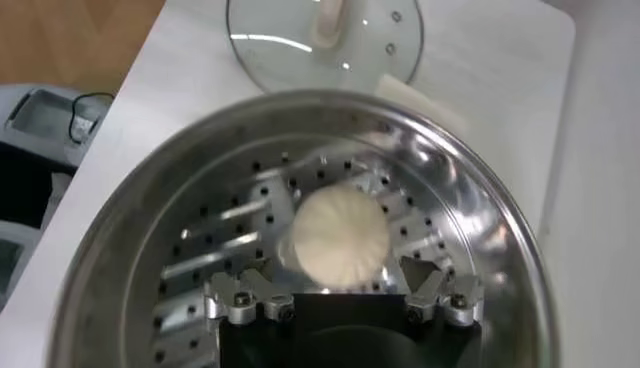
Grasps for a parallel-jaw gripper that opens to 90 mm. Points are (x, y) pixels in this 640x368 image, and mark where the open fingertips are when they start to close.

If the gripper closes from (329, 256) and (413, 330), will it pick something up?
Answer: No

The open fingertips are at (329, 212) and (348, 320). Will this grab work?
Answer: No

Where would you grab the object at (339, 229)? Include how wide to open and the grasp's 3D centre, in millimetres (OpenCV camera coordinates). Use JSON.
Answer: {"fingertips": [[334, 180], [343, 296]], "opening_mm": 90, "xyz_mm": [12, 41, 258]}

